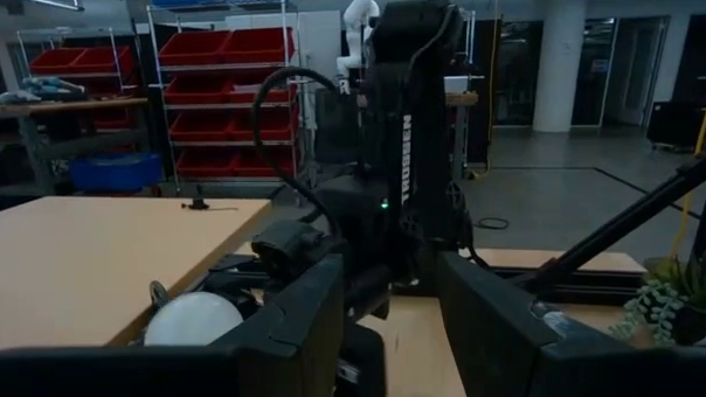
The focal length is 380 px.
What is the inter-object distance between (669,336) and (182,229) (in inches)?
34.88

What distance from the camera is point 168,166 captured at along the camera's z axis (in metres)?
3.567

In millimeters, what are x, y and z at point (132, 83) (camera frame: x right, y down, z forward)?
(-2321, -1212, 3998)

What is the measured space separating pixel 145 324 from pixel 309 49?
340.9cm

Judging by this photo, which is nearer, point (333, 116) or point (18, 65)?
point (333, 116)

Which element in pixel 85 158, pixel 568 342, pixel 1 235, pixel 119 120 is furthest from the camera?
pixel 119 120

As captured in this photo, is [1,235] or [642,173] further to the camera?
[642,173]

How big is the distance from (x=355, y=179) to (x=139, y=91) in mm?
3984

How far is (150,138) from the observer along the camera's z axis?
3568 mm

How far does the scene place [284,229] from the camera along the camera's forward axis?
1.008ft

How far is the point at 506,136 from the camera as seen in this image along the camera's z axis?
5.970m

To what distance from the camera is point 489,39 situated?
423.3cm

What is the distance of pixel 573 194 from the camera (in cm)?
342.3

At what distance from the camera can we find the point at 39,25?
16.303 feet

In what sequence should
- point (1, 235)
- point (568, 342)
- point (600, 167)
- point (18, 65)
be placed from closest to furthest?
1. point (568, 342)
2. point (1, 235)
3. point (600, 167)
4. point (18, 65)

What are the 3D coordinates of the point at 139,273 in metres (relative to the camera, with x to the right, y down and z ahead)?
(-0.377, 0.134, 0.666)

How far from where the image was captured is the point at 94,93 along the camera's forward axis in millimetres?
3986

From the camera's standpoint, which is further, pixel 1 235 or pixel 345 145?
pixel 345 145

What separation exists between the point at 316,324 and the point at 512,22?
21.146 feet

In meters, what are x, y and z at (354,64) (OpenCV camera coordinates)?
(0.012, -0.875, 2.490)

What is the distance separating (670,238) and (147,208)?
3169mm

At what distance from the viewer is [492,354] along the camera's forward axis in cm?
7.1

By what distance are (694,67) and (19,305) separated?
22.962 feet
